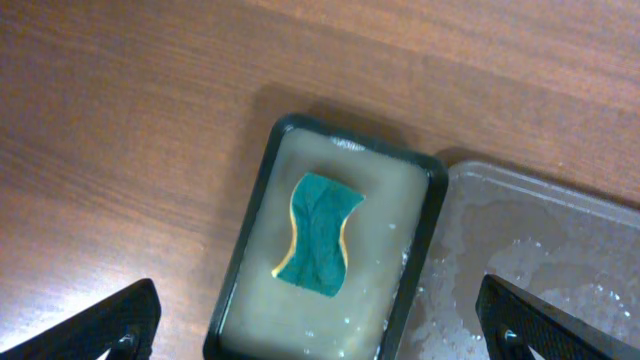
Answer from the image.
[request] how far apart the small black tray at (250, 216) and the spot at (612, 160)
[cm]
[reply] 43.0
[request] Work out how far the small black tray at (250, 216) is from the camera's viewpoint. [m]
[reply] 0.356
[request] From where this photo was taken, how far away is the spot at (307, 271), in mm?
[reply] 328
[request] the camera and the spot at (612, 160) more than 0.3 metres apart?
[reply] yes
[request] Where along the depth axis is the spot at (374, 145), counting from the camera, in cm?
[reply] 35.5
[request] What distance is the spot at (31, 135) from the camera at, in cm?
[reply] 35.9
